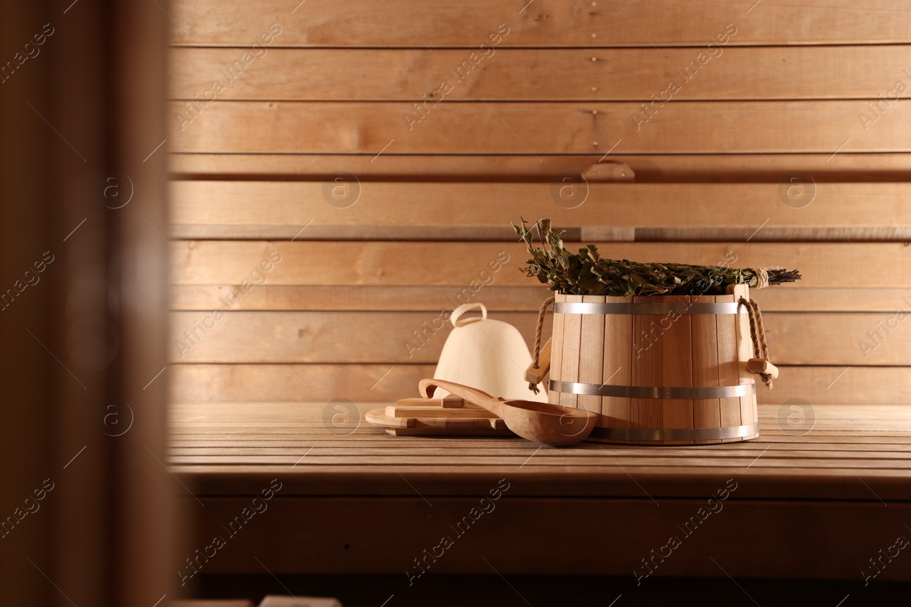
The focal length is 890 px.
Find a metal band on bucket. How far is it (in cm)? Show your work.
Location: (653, 391)
Edges: (548, 388), (755, 392)
Span in the image = √((755 − 548)² + (392 − 388)²) = 207 px
Real span ≈ 32.2 cm
Distance from the camera = focal length × real span / span in the image = 890 × 32.2 / 207 = 138.4 cm
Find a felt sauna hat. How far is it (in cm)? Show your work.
Location: (487, 356)
Edges: (450, 319), (546, 401)
Span in the image = √((546 − 450)² + (401 − 319)²) = 126 px
Real span ≈ 23.1 cm
Distance from the camera = focal length × real span / span in the image = 890 × 23.1 / 126 = 163.2 cm
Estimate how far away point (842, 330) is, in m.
2.049
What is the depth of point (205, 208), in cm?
207.1
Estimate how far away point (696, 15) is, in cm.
204.6
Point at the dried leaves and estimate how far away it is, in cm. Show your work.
Location: (625, 271)
Edges: (529, 260), (795, 279)
Span in the image = √((795 − 529)² + (279 − 260)²) = 267 px
Real span ≈ 42.0 cm
Distance from the camera = focal length × real span / span in the image = 890 × 42.0 / 267 = 140.0 cm
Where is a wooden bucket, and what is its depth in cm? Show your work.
Location: (656, 367)
Edges: (552, 347), (754, 385)
Span in the image = √((754 − 552)² + (385 − 347)²) = 206 px
Real span ≈ 32.0 cm
Distance from the camera = focal length × real span / span in the image = 890 × 32.0 / 206 = 138.3 cm
